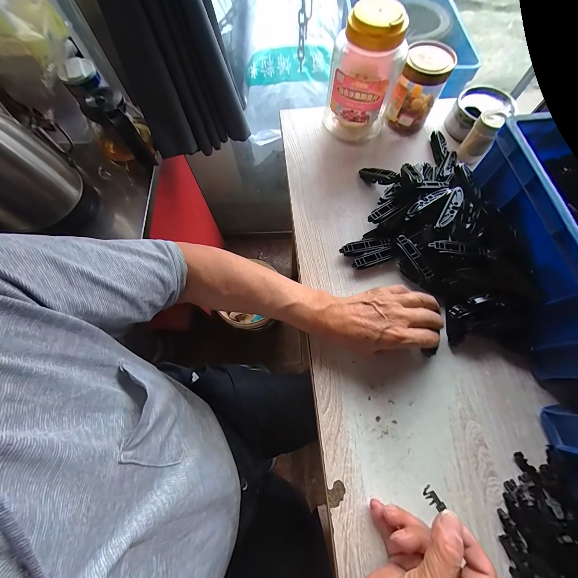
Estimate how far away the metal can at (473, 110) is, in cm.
47.9
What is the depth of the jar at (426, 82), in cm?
46.5
